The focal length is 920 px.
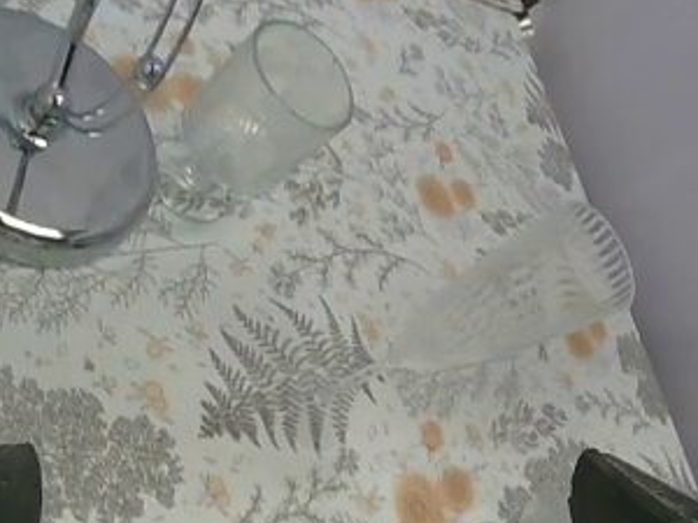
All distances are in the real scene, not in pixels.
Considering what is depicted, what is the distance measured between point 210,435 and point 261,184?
0.141 m

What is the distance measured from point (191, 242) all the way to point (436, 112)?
322mm

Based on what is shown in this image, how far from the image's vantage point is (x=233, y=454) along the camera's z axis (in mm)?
485

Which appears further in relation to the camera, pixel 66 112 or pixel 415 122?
pixel 415 122

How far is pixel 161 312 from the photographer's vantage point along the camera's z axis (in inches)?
19.50

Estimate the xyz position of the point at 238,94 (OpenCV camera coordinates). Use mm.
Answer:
(-56, -83, 468)

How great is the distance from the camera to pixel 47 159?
0.464m

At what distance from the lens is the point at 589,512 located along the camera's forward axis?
0.450 ft

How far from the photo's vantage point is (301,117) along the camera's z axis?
1.524ft

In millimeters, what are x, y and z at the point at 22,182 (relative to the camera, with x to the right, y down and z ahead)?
(-160, -38, 447)

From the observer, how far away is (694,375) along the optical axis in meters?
0.885

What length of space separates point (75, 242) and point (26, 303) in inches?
1.55

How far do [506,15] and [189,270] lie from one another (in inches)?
22.27

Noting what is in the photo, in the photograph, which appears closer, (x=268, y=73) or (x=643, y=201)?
(x=268, y=73)

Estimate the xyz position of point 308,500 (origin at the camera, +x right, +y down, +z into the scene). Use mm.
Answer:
(-23, 135, 505)

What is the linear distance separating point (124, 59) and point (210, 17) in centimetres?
9.6

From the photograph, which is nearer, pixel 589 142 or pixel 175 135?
pixel 175 135

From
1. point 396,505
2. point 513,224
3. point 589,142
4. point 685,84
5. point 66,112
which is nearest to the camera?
point 66,112

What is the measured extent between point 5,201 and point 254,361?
0.166 m

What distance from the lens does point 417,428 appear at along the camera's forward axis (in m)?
0.595

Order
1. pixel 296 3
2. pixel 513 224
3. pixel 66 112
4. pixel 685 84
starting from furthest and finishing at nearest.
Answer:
pixel 685 84 → pixel 513 224 → pixel 296 3 → pixel 66 112

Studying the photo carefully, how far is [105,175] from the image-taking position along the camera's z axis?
48.6cm

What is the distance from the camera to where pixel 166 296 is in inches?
19.81
